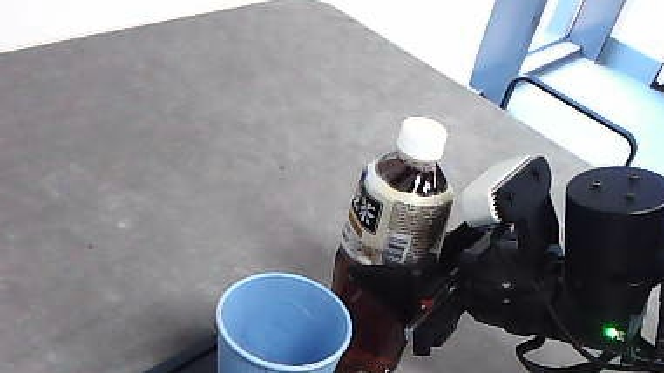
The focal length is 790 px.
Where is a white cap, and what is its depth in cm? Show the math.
Pixel: (422, 138)
Endpoints: (400, 134), (444, 145)
Size in the image = √((444 − 400)² + (145 − 134)²) = 45 px
Physical size ≈ 3.0 cm
Depth = focal length × physical size ÷ size in the image = 790 × 3.0 ÷ 45 = 52.7 cm
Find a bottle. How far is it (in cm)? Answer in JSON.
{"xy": [401, 199], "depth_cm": 51.7}
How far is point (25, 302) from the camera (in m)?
0.59
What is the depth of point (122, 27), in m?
0.95
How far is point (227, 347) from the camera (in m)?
0.47
